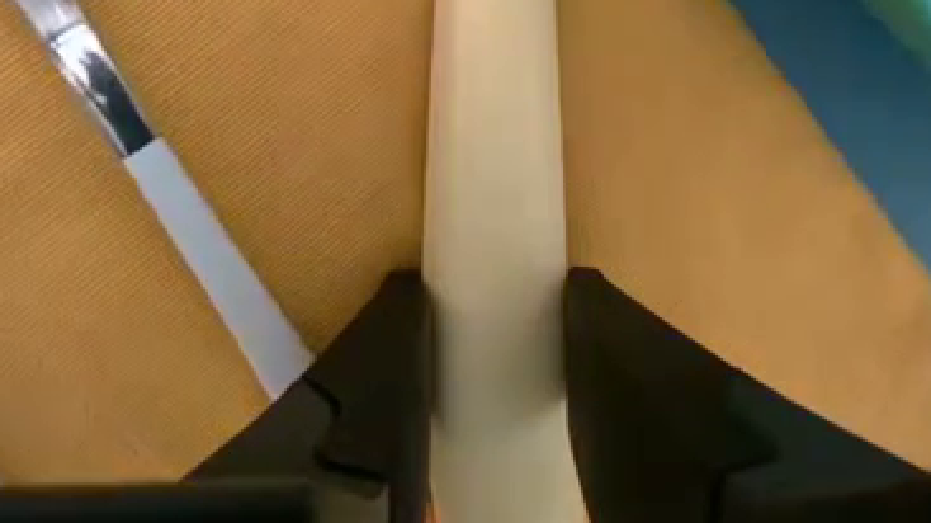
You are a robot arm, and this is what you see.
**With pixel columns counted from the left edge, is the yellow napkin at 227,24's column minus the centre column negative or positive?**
negative

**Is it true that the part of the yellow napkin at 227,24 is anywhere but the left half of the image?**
no

